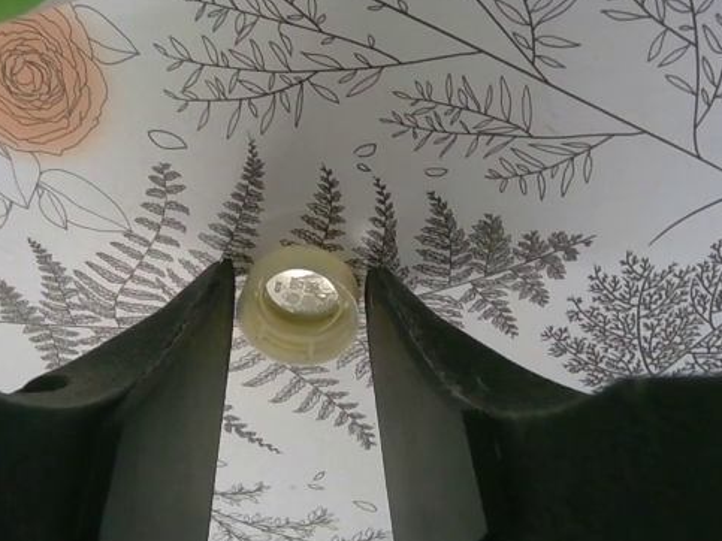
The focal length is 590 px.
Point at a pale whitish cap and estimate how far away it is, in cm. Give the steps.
Location: (298, 313)
Edge pixels: (298, 245), (298, 363)
Size in pixels = 363 - 245 = 118 px
True size: about 3.1 cm
Distance = focal length * true size / size in pixels = 590 * 3.1 / 118 = 15.5 cm
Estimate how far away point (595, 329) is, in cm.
15.0
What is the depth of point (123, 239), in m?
0.152
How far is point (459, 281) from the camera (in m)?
0.148
